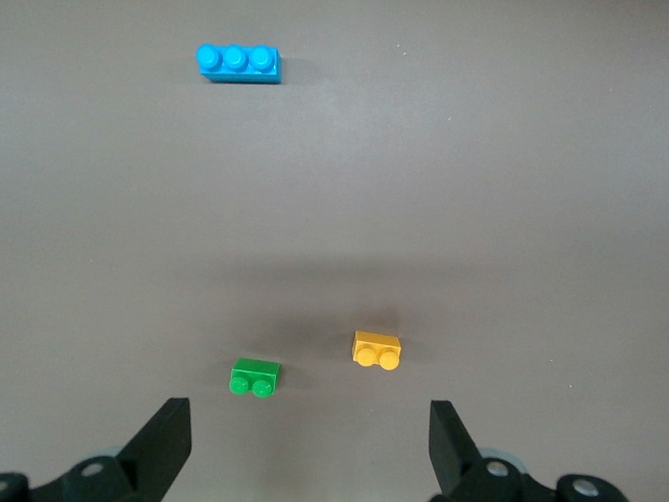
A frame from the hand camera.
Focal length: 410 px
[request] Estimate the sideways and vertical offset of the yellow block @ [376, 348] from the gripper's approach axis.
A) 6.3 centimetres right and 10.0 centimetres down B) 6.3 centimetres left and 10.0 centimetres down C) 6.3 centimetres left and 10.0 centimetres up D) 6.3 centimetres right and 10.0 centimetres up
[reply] A
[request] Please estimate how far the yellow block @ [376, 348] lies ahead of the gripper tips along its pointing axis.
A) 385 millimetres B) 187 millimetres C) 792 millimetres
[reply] A
